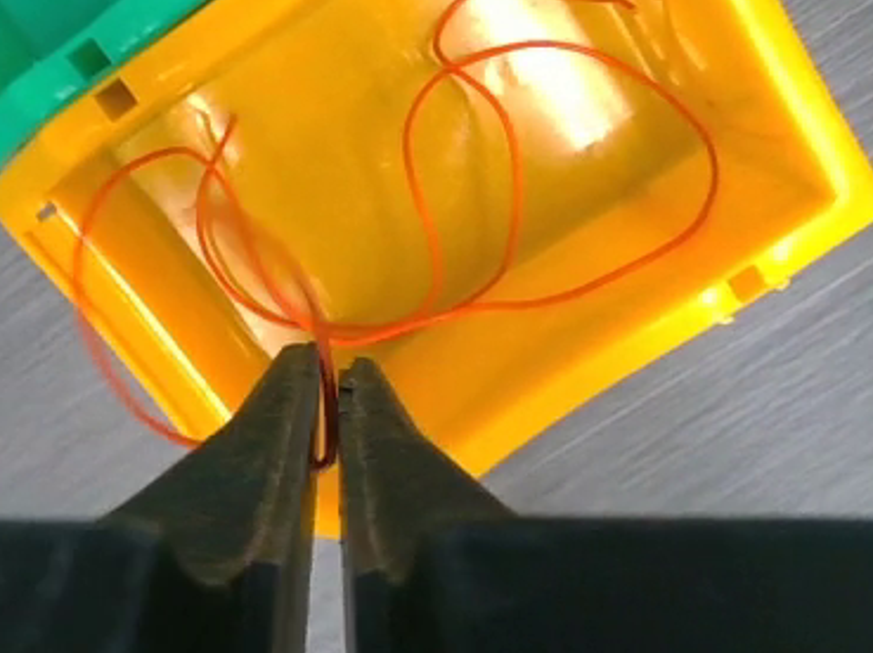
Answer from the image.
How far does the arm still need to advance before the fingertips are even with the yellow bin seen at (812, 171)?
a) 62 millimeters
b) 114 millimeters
a) 62 millimeters
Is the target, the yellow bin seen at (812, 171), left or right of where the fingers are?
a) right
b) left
a) right
